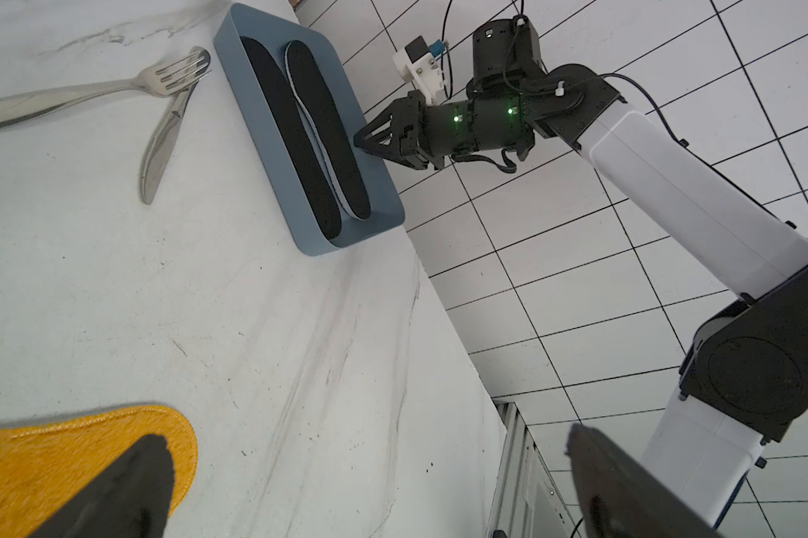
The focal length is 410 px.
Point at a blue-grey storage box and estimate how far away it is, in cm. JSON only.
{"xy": [252, 24], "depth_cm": 46.0}
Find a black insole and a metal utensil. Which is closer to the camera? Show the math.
Black insole: at (273, 82), depth ≈ 45.1 cm
Metal utensil: at (164, 80), depth ≈ 36.2 cm
Compare the depths: 36.2 < 45.1
Answer: metal utensil
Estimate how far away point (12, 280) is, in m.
0.23
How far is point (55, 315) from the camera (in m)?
0.24
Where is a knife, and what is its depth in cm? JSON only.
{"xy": [159, 150], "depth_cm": 33.6}
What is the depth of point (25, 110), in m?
0.27
